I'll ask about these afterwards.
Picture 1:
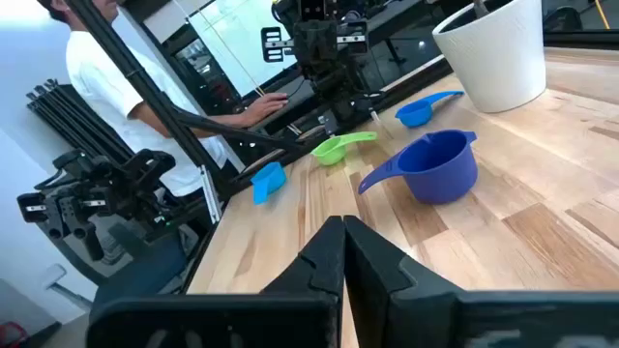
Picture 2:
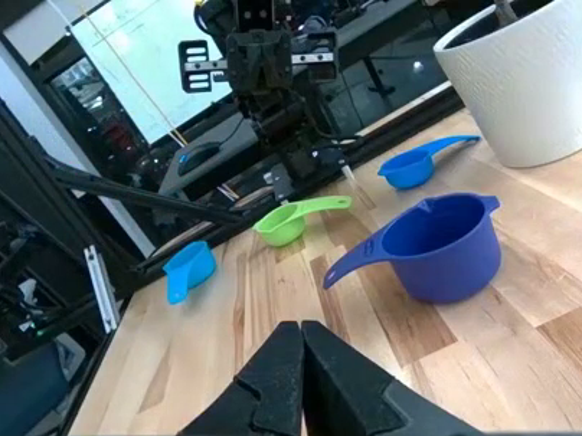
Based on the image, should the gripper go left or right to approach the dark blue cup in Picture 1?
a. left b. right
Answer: b
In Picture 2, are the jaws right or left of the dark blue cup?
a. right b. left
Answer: b
